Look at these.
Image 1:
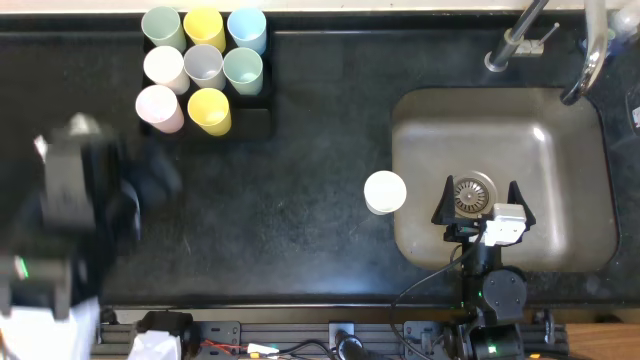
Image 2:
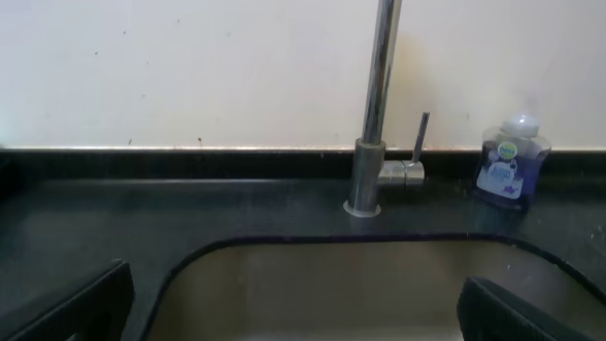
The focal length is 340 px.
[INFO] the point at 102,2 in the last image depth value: 0.352m.
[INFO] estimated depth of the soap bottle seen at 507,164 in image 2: 0.394m.
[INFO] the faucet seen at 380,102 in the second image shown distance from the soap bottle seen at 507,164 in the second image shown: 0.180m.
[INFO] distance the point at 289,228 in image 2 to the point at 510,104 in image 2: 0.334m.
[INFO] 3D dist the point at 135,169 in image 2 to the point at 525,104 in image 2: 0.511m.
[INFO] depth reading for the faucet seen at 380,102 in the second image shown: 0.339m.
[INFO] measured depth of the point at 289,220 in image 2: 0.363m.
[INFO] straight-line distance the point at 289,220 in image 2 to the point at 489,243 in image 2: 0.215m.
